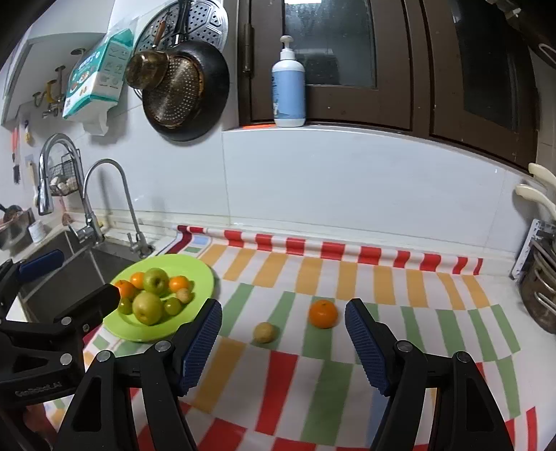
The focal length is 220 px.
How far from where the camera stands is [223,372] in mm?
218

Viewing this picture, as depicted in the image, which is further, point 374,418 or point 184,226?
point 184,226

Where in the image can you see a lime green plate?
[201,281]

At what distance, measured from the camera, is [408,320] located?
0.27 metres

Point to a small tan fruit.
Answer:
[265, 332]

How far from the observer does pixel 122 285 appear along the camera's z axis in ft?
0.99

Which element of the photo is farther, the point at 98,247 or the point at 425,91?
the point at 98,247

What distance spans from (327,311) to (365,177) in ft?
0.79

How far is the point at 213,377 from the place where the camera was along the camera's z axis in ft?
0.69

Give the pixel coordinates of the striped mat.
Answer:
(316, 375)

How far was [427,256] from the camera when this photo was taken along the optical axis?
14.25 inches

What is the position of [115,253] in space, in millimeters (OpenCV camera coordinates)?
(-461, 70, 501)

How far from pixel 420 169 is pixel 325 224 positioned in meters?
0.21

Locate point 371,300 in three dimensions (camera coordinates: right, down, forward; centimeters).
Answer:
(14.9, 11.9, 31.9)

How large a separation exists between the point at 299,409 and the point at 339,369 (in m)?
0.07

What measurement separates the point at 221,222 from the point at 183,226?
9.9 centimetres

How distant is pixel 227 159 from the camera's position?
0.43 meters

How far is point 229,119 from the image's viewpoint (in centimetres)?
41.5

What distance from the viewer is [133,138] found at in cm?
46.4

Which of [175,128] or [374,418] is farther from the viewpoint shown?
[175,128]
